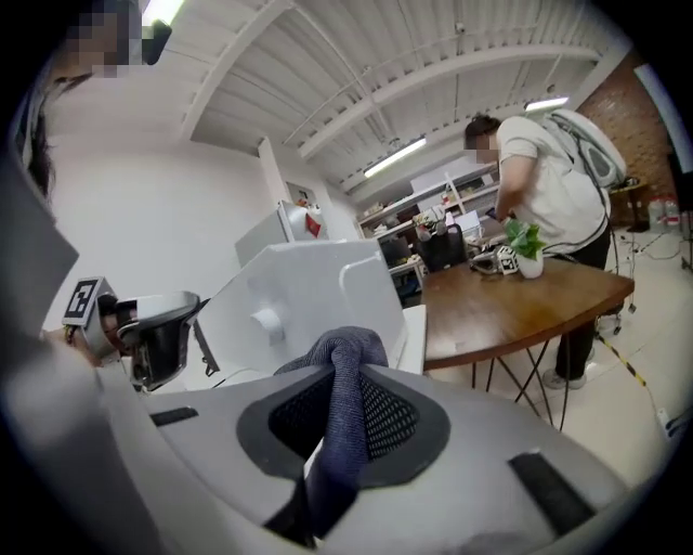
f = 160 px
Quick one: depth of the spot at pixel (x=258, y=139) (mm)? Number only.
1506
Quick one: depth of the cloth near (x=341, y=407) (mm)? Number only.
85
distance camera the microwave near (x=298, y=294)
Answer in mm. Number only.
144
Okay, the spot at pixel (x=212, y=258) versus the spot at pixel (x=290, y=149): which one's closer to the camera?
spot at pixel (x=212, y=258)
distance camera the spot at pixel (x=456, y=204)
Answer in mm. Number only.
2477
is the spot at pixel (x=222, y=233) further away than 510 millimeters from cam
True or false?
True.
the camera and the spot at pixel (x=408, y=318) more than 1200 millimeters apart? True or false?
False.
